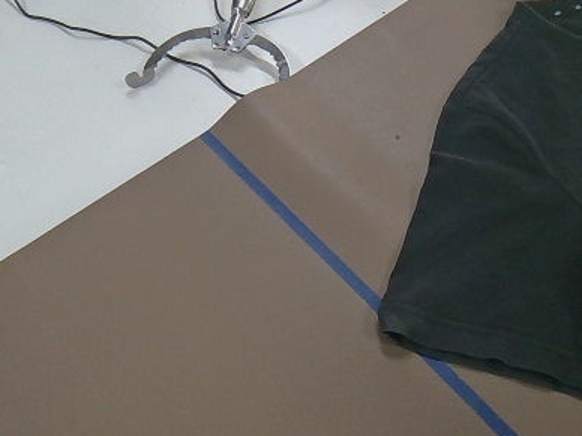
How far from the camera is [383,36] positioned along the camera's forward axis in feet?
2.176

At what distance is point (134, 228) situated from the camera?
1.832ft

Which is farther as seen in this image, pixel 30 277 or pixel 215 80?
pixel 215 80

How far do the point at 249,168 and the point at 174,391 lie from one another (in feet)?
0.654

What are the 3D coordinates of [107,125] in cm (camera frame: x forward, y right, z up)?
(76.2, -19.9, 10.0)

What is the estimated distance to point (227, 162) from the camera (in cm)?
59.0

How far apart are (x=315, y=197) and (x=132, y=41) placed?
388 millimetres

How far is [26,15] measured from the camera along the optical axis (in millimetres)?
872

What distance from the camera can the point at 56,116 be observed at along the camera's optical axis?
0.775 meters

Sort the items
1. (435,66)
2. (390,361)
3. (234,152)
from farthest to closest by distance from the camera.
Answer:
(435,66), (234,152), (390,361)

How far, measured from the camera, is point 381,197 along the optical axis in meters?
0.564

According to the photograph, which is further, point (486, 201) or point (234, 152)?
point (234, 152)

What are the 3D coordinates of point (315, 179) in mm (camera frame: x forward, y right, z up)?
(576, 20, 32)

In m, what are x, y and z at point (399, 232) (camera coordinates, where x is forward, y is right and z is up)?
(0.544, 0.084, -0.012)

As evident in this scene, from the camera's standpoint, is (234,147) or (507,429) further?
(234,147)

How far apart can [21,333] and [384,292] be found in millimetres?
271

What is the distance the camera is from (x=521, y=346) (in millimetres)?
481

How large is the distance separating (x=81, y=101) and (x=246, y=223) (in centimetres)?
33.1

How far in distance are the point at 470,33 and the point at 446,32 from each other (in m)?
0.022

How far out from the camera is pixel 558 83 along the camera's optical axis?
612 mm

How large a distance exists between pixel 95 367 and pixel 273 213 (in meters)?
0.181

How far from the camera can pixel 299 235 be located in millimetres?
546

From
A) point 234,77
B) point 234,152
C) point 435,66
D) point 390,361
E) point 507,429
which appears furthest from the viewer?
point 234,77
